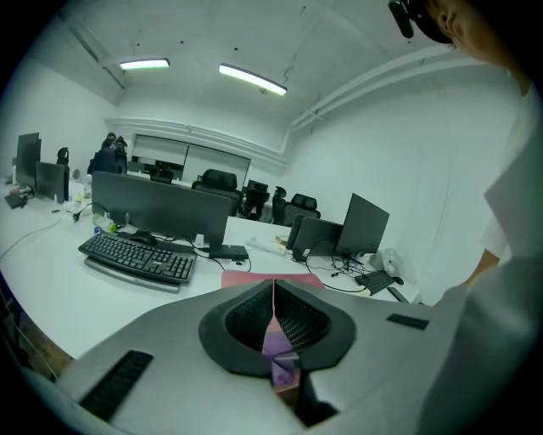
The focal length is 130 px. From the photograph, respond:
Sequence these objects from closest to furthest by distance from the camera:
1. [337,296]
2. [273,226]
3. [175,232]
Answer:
[337,296] < [175,232] < [273,226]

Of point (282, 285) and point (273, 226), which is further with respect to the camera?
point (273, 226)

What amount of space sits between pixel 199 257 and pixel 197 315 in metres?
0.529

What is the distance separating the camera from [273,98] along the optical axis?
231.8 cm

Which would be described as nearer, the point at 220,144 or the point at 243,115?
the point at 243,115

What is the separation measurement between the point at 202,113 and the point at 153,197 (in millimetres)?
3156

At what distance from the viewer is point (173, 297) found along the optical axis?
0.270 meters

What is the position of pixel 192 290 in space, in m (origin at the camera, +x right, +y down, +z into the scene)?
(-0.243, 0.227, 0.322)

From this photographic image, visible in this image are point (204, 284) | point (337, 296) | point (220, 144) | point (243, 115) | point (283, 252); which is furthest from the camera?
point (220, 144)

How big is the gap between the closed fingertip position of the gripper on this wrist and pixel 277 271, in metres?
0.500

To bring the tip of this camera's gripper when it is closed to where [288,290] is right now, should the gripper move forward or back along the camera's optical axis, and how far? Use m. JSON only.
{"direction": "back", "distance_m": 0.021}

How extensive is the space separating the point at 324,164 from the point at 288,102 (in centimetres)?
176.4

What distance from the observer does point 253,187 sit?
107.84 inches

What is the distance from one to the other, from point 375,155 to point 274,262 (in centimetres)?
172.1

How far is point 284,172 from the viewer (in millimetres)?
3564

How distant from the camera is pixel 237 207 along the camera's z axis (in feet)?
4.239

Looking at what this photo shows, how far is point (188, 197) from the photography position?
0.503 m

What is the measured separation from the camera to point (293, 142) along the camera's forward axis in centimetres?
319.6

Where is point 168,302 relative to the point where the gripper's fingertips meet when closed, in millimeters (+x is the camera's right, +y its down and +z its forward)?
(-287, 177, 141)

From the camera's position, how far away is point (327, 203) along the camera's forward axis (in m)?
1.920

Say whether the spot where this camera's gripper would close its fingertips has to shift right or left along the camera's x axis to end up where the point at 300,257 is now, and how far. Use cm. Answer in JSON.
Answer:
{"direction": "right", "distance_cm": 15.8}

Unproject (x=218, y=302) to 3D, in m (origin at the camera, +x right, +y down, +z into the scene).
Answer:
(-0.033, 0.053, 0.066)

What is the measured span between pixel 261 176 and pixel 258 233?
2.858 metres

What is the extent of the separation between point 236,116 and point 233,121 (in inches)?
4.92

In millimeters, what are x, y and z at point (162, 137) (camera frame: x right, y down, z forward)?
(-2946, -2139, 2489)

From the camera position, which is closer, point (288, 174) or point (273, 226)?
point (273, 226)

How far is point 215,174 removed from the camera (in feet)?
3.836
